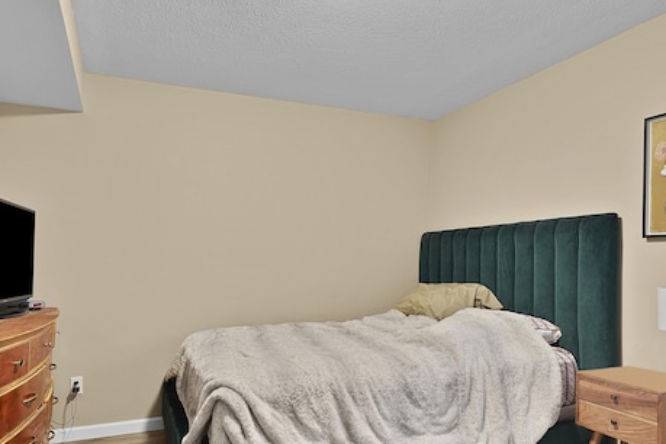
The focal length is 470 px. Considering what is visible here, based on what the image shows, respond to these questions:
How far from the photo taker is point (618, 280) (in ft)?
8.58

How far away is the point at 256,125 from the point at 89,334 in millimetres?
1903

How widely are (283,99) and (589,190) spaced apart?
2.22 m

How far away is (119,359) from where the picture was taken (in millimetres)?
3127

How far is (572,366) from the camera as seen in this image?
2.56 metres

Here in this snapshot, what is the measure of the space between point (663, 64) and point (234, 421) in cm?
267

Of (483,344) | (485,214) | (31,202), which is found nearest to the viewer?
(483,344)

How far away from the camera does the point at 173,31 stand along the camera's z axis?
2.65 meters

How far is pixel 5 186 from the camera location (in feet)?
9.57

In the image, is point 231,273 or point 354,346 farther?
point 231,273

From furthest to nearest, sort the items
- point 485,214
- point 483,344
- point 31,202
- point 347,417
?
1. point 485,214
2. point 31,202
3. point 483,344
4. point 347,417

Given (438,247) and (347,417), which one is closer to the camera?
(347,417)

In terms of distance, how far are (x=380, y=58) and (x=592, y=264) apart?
1.71 m

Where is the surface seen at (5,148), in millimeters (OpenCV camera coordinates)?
(-2053, -453, 2934)

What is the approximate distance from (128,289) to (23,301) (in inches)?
27.5

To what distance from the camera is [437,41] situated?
9.14ft

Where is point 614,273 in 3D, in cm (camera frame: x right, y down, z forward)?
(152, 28, 260)

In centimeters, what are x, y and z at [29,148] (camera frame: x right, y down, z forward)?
(-193, -46, 299)

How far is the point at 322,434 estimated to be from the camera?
1.91m

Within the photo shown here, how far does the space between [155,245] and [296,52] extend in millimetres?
1604

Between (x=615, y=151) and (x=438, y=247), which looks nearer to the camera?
(x=615, y=151)

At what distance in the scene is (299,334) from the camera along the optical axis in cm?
291

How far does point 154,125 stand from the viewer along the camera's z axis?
3.34 m
